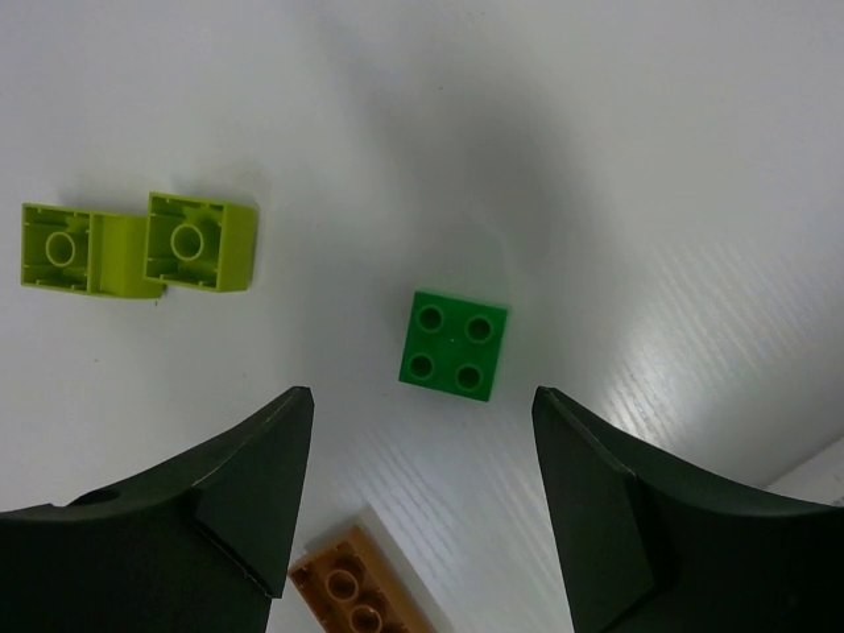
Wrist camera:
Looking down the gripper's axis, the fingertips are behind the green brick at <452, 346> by 0.9 inches.
